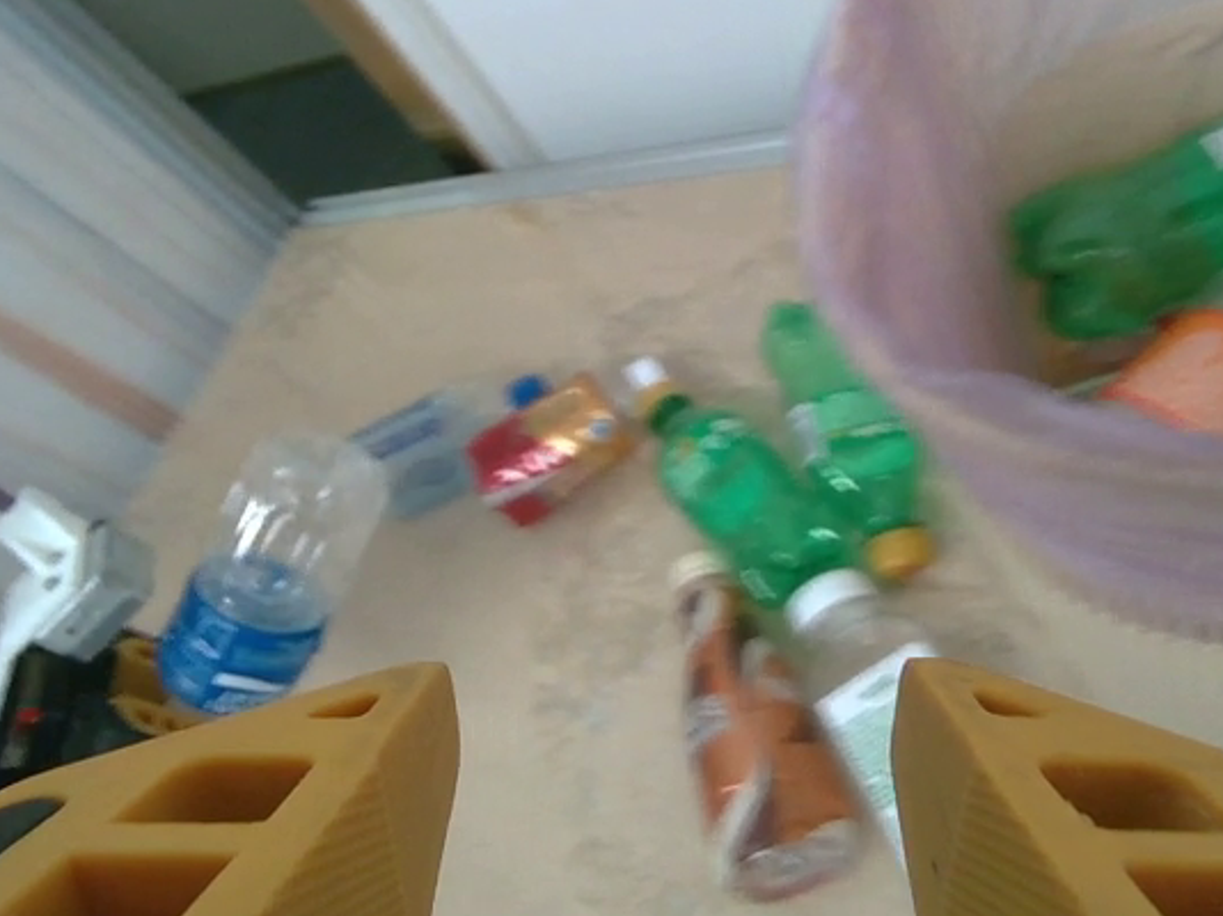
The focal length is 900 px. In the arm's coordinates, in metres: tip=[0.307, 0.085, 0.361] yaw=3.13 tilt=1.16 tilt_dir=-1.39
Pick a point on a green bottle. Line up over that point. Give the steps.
Green bottle: pixel (1180, 200)
Going straight down, the gripper lands: below the image
Gap right in the image ≈ 0.111 m
Gap up in the image ≈ 0.201 m
Image right, in the arm's axes = (cos(yaw), sin(yaw)) = (cos(3.13), sin(3.13)) = (-1.000, 0.012)
Image up, in the arm's axes = (-sin(yaw), cos(yaw)) = (-0.012, -1.000)
Move = gap right × image right + gap up × image up = 0.111 × (-1.000, 0.012) + 0.201 × (-0.012, -1.000) = (-0.113, -0.200) m
New position = tip + move = (0.307, 0.085) + (-0.113, -0.200) = (0.194, -0.115) m
Length of the move = √((-0.113)² + (-0.200)²) = 0.230 m
Lined up already (within 0.02 m)? 0.230 ≥ 0.02, so no
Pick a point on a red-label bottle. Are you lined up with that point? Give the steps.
Red-label bottle: pixel (543, 447)
Going straight down, the gripper lands: below the image
Gap right in the image ≈ -0.216 m
Gap up in the image ≈ 0.262 m
Image right, in the arm's axes = (cos(yaw), sin(yaw)) = (cos(3.13), sin(3.13)) = (-1.000, 0.012)
Image up, in the arm's axes = (-sin(yaw), cos(yaw)) = (-0.012, -1.000)
Move = gap right × image right + gap up × image up = -0.216 × (-1.000, 0.012) + 0.262 × (-0.012, -1.000) = (0.213, -0.265) m
New position = tip + move = (0.307, 0.085) + (0.213, -0.265) = (0.520, -0.180) m
Length of the move = √(0.213² + (-0.265)²) = 0.340 m
Lined up (within 0.02 m)? 0.340 ≥ 0.02, so no
